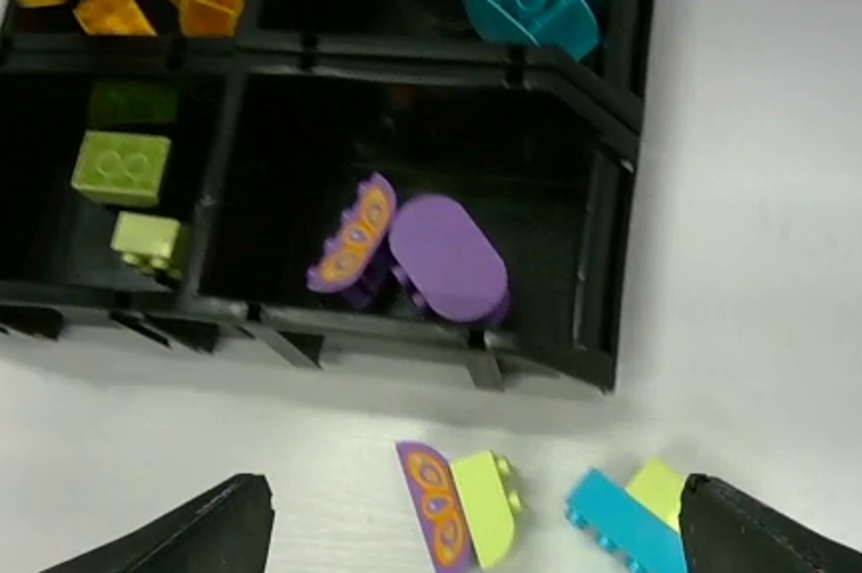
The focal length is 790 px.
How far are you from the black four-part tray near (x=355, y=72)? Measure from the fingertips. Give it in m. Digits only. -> 0.238
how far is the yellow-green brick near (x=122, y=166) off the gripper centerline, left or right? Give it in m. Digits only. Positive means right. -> -0.181
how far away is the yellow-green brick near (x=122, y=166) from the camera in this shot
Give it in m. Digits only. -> 0.401
